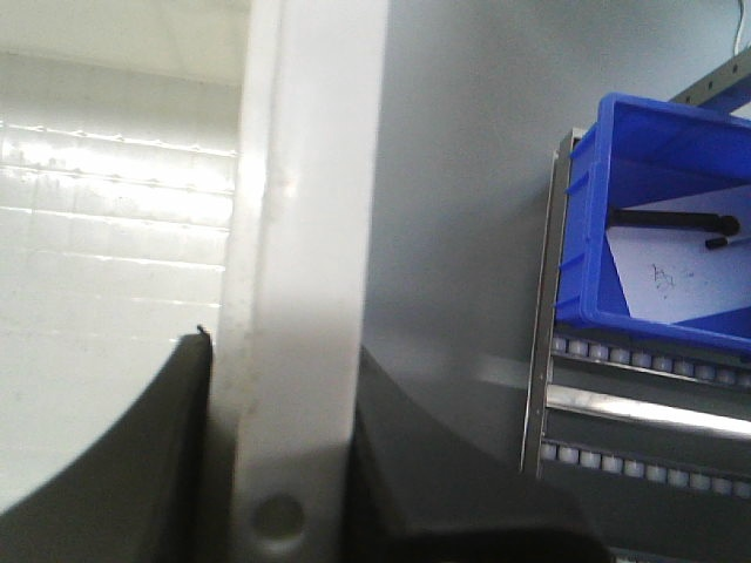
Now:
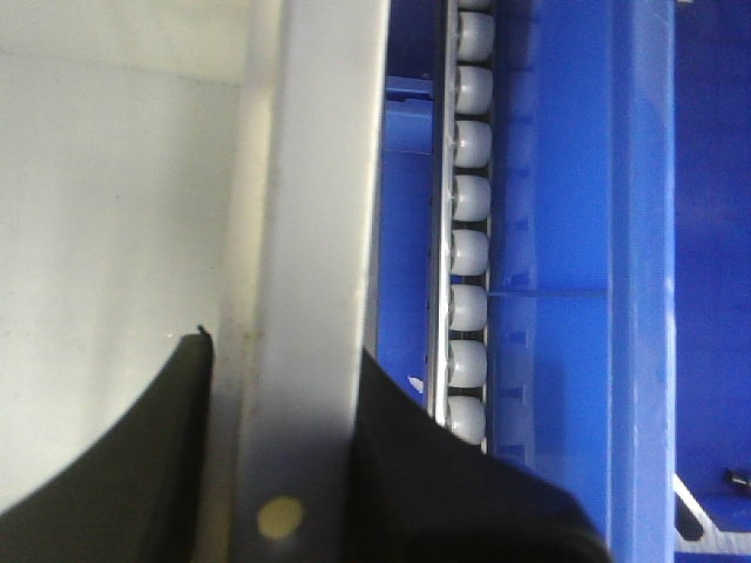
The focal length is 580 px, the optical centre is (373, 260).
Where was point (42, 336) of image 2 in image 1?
[42, 335]
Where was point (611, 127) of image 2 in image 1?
moved
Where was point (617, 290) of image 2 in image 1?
moved
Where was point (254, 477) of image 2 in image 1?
moved
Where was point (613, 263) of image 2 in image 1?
moved
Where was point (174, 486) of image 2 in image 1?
on the gripper
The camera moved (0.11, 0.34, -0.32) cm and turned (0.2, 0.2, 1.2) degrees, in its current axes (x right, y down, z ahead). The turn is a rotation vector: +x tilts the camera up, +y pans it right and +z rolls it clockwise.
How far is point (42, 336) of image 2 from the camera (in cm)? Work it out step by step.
Same point in image 1: (42, 335)
Lens distortion: small
Without the rotation = (42, 335) rotated by (-0.2, -0.2, -1.2) degrees = (41, 344)
Parallax in y = 344 - 336 = 8 px, too small to triangulate
Depth ≈ 27.2 cm
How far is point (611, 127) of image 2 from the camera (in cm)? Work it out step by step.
Same point in image 1: it moved, so can't triangulate
Depth ≈ 21.0 cm
